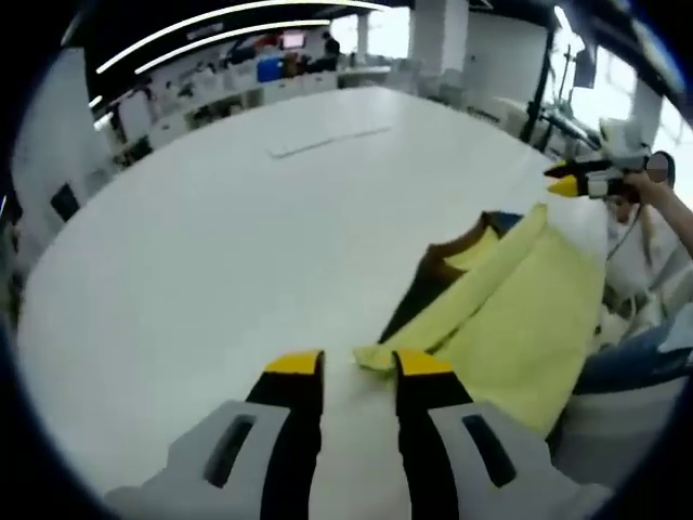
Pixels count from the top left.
distance from camera to the garment near [520, 325]: 17.8 cm.
true distance the garment near [520, 325] to the table near [217, 249]: 35.1 cm.
the table near [217, 249] depth from viewpoint: 24.9 cm.
the spot at pixel [260, 276] depth: 22.4 cm.
